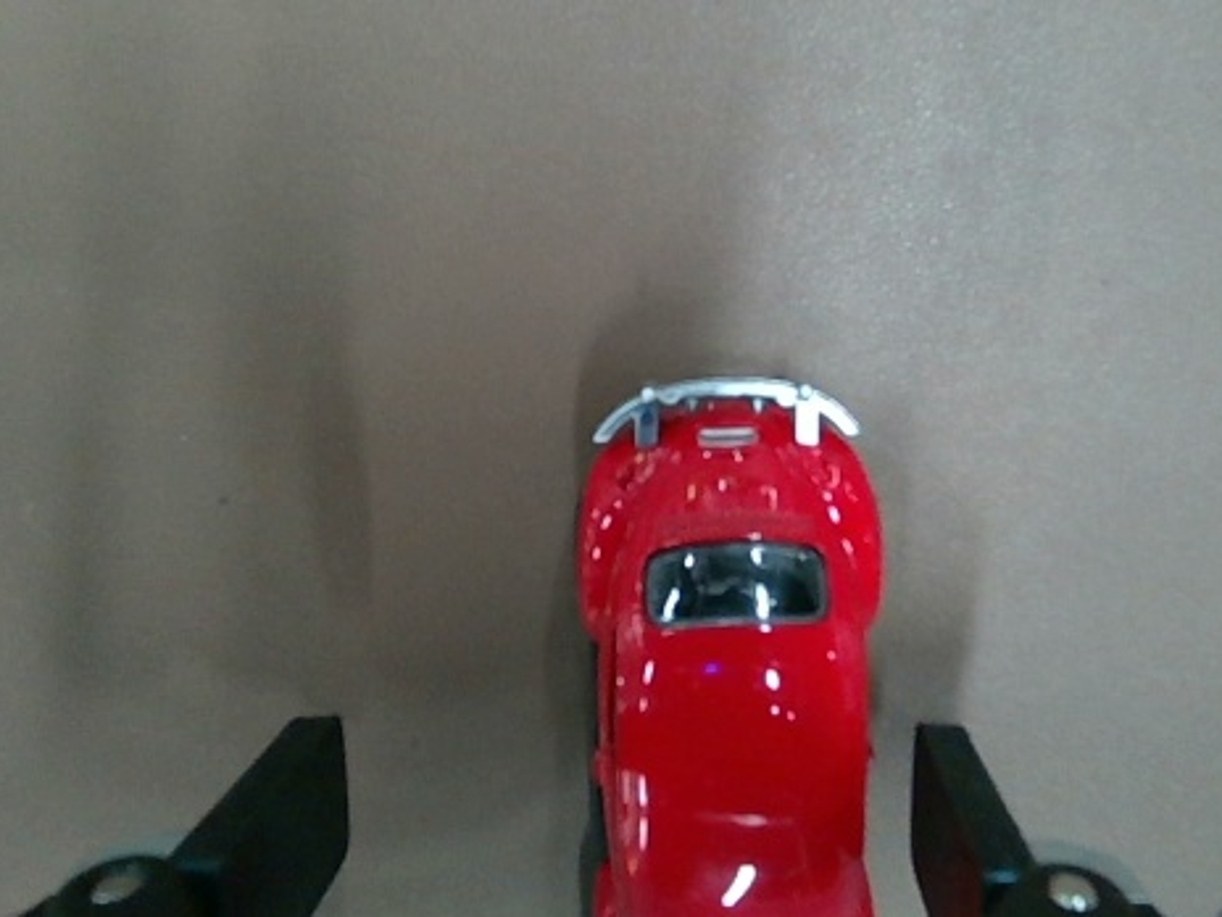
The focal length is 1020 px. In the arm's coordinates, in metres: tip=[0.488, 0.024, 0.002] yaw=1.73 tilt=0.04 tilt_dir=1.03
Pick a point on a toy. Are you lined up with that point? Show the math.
Toy: at (728, 725)
Going straight down, the gripper lands at: (639, 754)
Gap right in the image ~ 0.012 m
Gap up in the image ~ 0.018 m
Image right, in the arm's axes = (cos(yaw), sin(yaw)) = (cos(1.73), sin(1.73)) = (-0.159, 0.987)
Image up, in the arm's axes = (-sin(yaw), cos(yaw)) = (-0.987, -0.159)
Move = gap right * image right + gap up * image up = 0.012 * (-0.159, 0.987) + 0.018 * (-0.987, -0.159) = (-0.020, 0.009) m
New position = tip + move = (0.488, 0.024) + (-0.020, 0.009) = (0.468, 0.033) m
Distance to move = sqrt((-0.020)**2 + 0.009**2) = 0.022 m
Lined up (within 0.02 m)? 0.022 >= 0.02, so no
